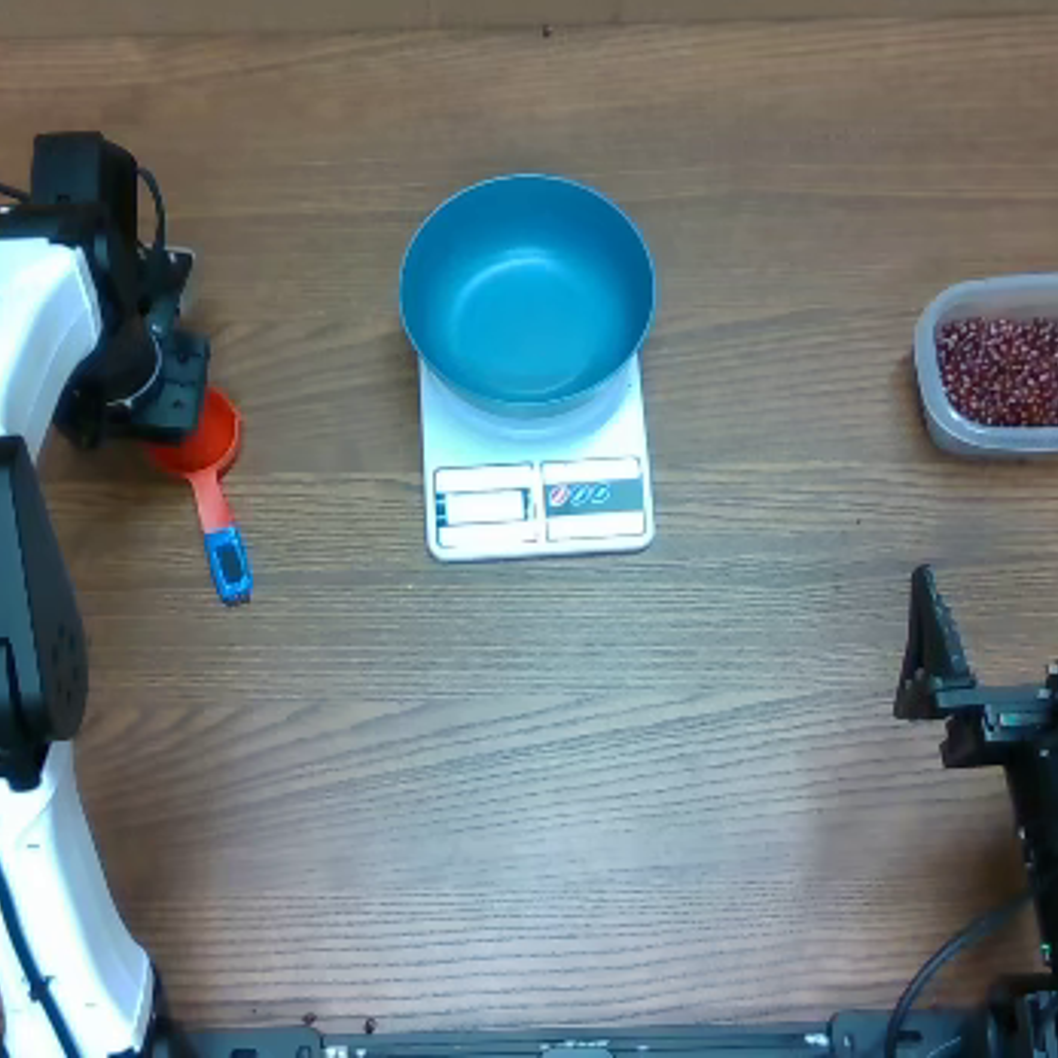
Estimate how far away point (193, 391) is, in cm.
86.5
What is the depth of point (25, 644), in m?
0.523
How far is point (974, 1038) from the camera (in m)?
0.723
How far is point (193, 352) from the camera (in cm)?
87.3
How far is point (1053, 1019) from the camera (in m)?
0.643
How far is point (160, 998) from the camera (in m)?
0.715
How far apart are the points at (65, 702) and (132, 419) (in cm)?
33.6
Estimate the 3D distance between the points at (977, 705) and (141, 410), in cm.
51.2
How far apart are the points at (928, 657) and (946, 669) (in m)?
0.011
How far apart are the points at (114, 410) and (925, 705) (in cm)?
49.7
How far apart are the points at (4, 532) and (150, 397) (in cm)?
34.9
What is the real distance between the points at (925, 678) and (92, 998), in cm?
42.8
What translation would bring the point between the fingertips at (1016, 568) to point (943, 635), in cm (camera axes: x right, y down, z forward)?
-5.2, 3.3, -3.8
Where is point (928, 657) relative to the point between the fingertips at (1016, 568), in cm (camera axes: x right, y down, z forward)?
-6.2, 4.3, -4.7
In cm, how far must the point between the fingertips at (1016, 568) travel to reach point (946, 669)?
9.1
